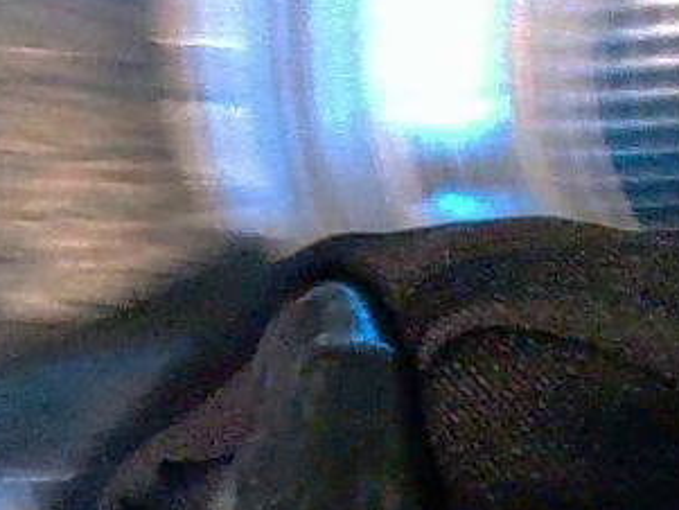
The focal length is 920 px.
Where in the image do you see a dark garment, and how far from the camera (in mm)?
(637, 472), 72 mm

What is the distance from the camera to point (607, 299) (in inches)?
3.26

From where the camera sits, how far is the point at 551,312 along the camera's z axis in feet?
0.258

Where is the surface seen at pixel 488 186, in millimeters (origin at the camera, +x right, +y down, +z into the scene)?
(70, -32, 442)

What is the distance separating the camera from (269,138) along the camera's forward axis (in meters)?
0.431

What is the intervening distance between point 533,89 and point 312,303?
1.209ft

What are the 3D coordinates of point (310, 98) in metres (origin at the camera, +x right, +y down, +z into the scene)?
(-0.014, -0.072, 0.432)

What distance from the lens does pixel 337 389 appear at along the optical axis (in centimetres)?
7.2

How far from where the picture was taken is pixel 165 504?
100 mm

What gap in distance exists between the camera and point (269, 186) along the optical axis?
433 mm

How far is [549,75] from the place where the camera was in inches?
17.05

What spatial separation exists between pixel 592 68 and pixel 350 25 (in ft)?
0.363

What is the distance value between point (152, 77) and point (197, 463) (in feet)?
1.134

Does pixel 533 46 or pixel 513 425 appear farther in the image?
pixel 533 46

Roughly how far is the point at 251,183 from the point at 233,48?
0.201ft

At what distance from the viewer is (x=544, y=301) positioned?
0.080 m
